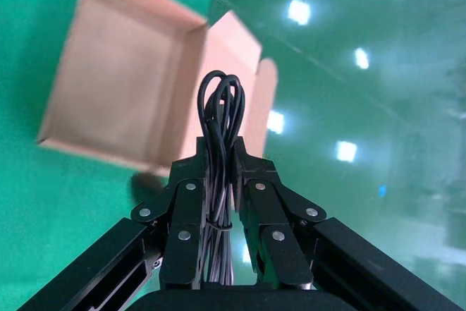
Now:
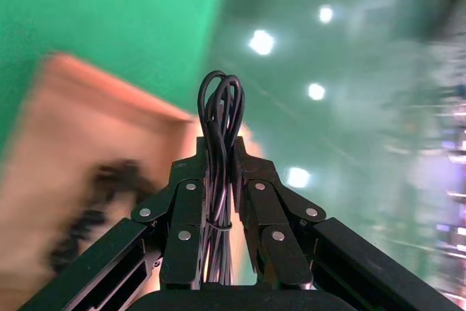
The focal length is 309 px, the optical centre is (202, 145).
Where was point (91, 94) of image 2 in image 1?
[120, 6]
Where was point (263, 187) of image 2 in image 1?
on the gripper
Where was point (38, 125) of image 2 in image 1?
[82, 28]
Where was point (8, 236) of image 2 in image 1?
[67, 111]
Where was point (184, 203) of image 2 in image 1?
on the gripper
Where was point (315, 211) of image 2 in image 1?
on the gripper
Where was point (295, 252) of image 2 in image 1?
on the gripper
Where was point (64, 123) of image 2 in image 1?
[101, 28]
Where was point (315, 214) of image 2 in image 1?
on the gripper
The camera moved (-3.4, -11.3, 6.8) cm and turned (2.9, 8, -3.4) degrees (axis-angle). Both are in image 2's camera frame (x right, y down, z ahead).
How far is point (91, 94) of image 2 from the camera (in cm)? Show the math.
Match in image 1: (120, 6)
Lens distortion: small
With the camera's turn undone = (120, 6) rotated by (-2.9, -8, 3.4) degrees = (82, 13)
Shift in y = 13 - 94 = -81 px
Pixels from centre = 13 - 145 = -132 px
Depth = (focal length · move down - pixels from centre · move ahead) / shift = (309 · (-11.3) - (-132) · 6.8) / (-81) = (-3491.7 - (-897.6)) / (-81) = -2594.1 / (-81) = 32.0 cm
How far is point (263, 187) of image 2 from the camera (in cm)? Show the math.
Match in image 1: it moves with the camera, so can't triangulate
Depth by eye ≈ 11.1 cm
